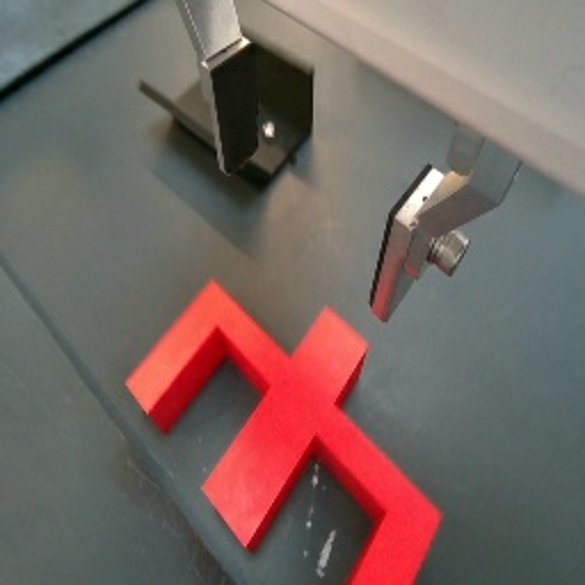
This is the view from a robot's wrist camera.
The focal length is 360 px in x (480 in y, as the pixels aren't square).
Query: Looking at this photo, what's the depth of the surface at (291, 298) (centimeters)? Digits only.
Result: 25
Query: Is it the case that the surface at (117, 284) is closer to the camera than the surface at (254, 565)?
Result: No
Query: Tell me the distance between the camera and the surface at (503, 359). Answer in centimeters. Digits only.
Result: 23
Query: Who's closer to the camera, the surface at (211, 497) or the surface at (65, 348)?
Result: surface at (211, 497)
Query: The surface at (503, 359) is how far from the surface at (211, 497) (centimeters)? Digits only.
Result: 19
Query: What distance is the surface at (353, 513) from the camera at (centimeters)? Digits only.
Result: 19
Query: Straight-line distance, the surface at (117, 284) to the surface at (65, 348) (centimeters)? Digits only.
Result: 5
